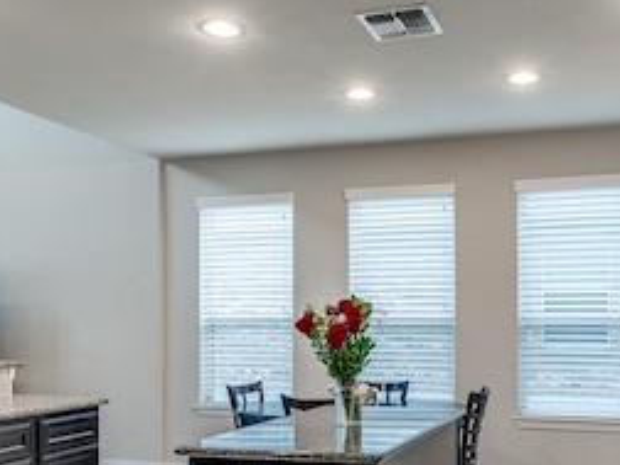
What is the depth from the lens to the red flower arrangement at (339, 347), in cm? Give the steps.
Edges: (349, 295), (349, 389)
Physical size parallel to the image plane ≈ 35.4 cm
Size in the image = 389 - 295 = 94 px
Focal length ≈ 780 px
Depth = focal length × physical size / size in the image = 780 × 35.4 / 94 = 293.7 cm
